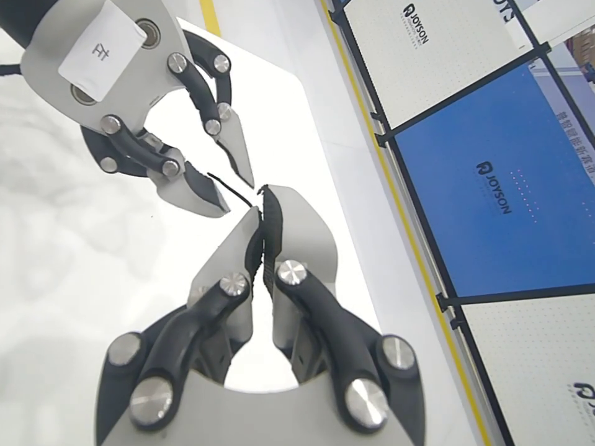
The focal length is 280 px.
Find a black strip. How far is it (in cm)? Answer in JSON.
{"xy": [527, 57], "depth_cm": 176.8}
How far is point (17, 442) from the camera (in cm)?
19.3
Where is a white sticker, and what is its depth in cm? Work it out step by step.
Position in the image: (110, 41)
Edge pixels: (77, 87), (128, 16)
Size in pixels = √((128 − 77)² + (87 − 16)²) = 87 px
Actual size ≈ 3.9 cm
Depth = focal length × actual size ÷ size in pixels = 280 × 3.9 ÷ 87 = 12.6 cm
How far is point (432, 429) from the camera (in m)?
1.506
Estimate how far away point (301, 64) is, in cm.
200.0
